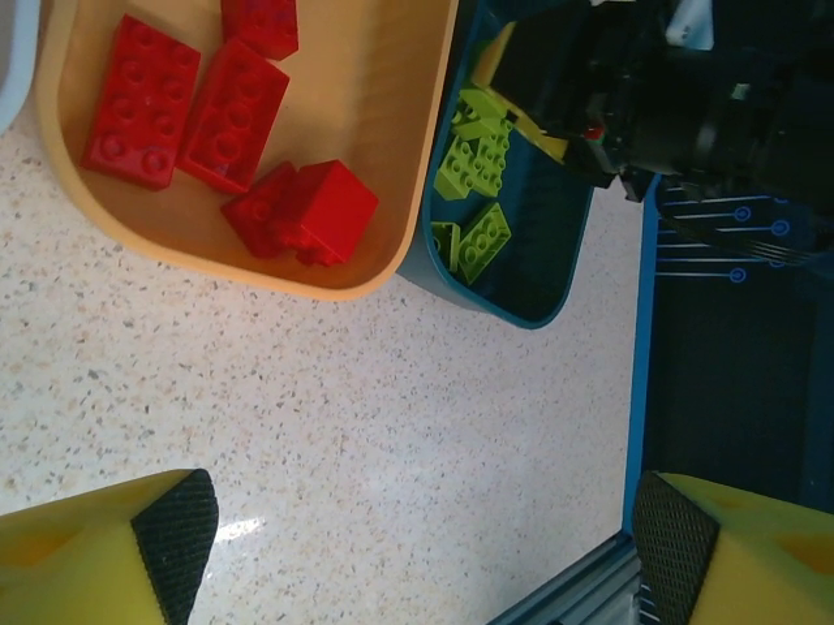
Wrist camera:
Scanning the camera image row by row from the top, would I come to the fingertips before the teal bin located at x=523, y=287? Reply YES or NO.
NO
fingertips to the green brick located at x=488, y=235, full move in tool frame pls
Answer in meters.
right 0.047 meters; down 0.051 meters; forward 0.304 meters
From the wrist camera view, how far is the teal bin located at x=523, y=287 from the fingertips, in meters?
0.322 meters
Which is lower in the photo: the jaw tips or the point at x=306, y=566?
the point at x=306, y=566
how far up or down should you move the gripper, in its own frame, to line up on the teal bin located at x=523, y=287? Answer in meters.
down 0.091 meters
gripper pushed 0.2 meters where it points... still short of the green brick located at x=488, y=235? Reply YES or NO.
YES
